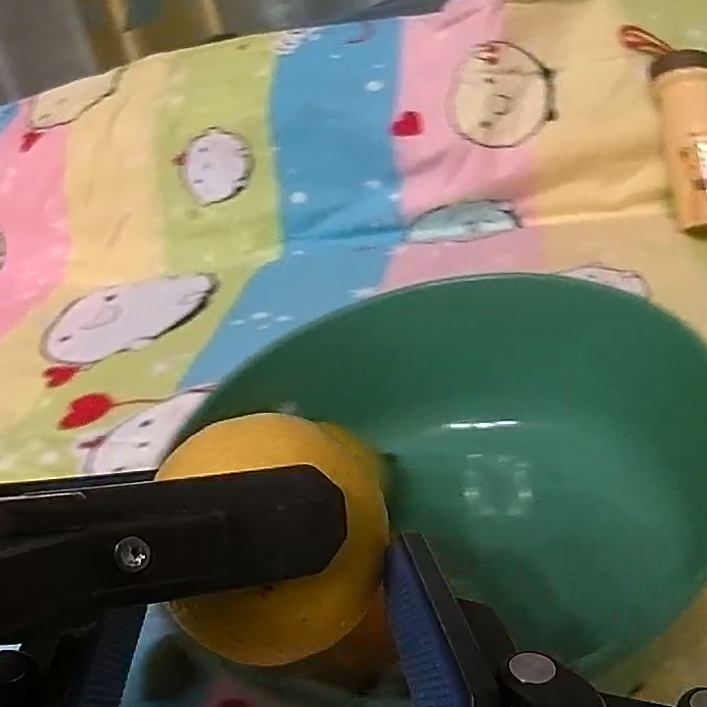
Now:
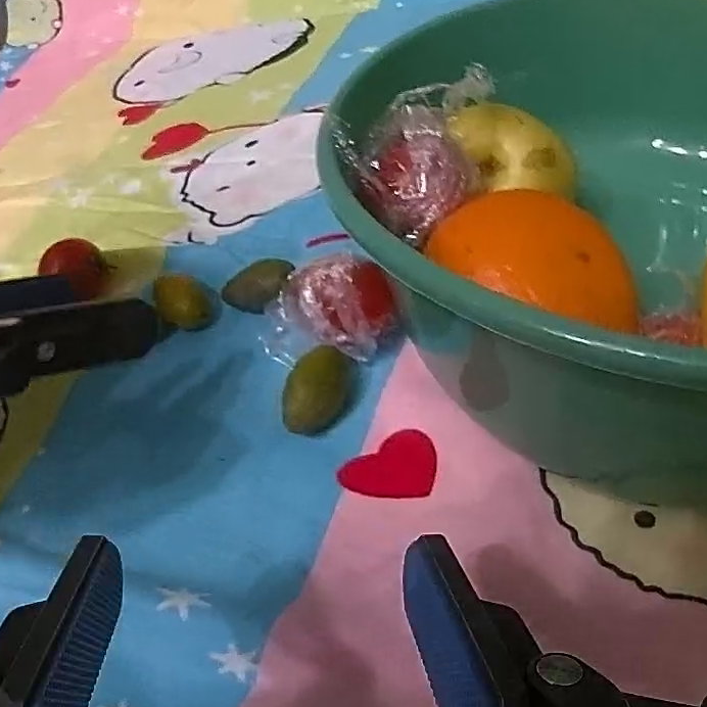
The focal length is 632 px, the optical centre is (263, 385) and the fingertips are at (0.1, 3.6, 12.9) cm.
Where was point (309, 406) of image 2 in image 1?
[159, 682]
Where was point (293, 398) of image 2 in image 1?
[145, 677]
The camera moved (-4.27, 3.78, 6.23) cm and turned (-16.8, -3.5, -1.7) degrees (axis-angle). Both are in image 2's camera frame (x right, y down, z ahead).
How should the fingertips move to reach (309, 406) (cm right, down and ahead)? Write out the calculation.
In image 1: (159, 682)
Lens distortion: too large to triangulate
Estimated depth ~ 18.7 cm
Right of the camera = (x - centre x) * depth / focal length = (309 - 263) * 18.7 / 632 = 1.4 cm
Down from the camera = (y - centre y) * depth / focal length = (406 - 385) * 18.7 / 632 = 0.6 cm
Offset = (right, down, depth) - fingertips = (1.4, 0.6, 18.7) - (0.1, 3.6, 12.9) = (1.3, -3.0, 5.8) cm
Between the fingers? no
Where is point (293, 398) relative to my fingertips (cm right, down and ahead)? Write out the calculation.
In image 1: (145, 677)
Lens distortion: too large to triangulate
Estimated depth ~ 18.8 cm
Right of the camera = (x - centre x) * depth / focal length = (293 - 263) * 18.8 / 632 = 0.9 cm
Down from the camera = (y - centre y) * depth / focal length = (398 - 385) * 18.8 / 632 = 0.4 cm
Offset = (right, down, depth) - fingertips = (0.9, 0.4, 18.8) - (0.1, 3.6, 12.9) = (0.8, -3.2, 5.9) cm
Between the fingers? no
